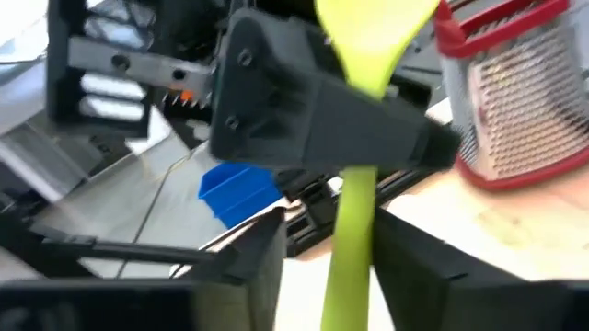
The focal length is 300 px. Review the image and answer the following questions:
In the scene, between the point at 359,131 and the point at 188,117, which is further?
the point at 188,117

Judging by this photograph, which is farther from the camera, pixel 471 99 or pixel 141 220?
pixel 141 220

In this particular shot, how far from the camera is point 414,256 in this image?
70mm

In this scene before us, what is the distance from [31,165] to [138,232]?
2.465 metres

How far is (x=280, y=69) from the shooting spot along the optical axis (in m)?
0.103

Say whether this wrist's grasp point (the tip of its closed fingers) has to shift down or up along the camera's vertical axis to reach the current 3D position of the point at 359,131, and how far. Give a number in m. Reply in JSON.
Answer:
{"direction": "up", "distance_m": 0.029}

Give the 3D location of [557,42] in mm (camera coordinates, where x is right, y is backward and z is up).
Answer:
(270, -303, 129)

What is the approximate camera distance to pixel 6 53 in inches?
136.82

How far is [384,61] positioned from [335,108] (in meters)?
0.020

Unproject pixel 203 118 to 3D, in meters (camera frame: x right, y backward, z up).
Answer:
(-0.039, -0.127, 0.021)

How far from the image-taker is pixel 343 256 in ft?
0.298

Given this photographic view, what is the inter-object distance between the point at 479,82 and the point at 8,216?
0.589 m

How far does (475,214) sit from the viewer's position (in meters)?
0.378

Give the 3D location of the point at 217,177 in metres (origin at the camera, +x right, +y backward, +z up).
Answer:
(-0.635, -2.429, -0.086)

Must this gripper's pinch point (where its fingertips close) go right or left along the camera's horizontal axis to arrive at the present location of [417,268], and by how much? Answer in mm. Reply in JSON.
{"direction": "right", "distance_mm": 18}

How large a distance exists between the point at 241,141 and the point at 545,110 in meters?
0.384

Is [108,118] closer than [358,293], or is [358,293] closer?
[358,293]

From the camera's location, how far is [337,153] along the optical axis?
0.093 meters

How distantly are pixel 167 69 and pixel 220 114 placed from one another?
29 millimetres

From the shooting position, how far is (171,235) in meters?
2.721

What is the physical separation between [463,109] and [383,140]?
34.1 centimetres

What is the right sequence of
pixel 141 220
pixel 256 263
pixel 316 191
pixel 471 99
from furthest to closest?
pixel 141 220 > pixel 316 191 > pixel 471 99 > pixel 256 263

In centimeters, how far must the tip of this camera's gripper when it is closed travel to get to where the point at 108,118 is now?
9.5

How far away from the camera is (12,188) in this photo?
13.290 ft

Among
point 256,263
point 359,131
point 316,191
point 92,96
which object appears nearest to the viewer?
point 256,263

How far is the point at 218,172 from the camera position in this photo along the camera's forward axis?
247.9 centimetres

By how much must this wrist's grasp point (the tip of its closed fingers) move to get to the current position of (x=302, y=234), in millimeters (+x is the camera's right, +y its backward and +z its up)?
(1, -383, -93)
